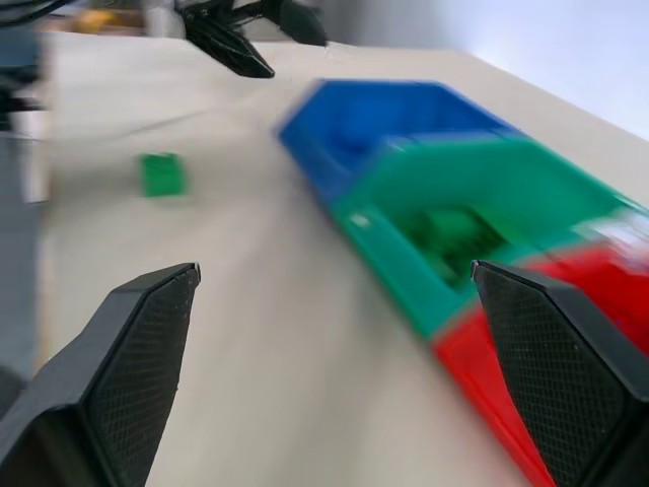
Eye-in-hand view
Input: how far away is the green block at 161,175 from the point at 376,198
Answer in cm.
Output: 16.7 centimetres
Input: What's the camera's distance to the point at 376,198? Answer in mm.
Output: 288 millimetres
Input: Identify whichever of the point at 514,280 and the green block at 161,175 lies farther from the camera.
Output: the green block at 161,175
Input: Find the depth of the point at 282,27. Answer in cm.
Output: 30.6 centimetres
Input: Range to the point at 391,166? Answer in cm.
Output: 27.7 centimetres
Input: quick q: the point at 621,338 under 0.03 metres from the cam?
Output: no
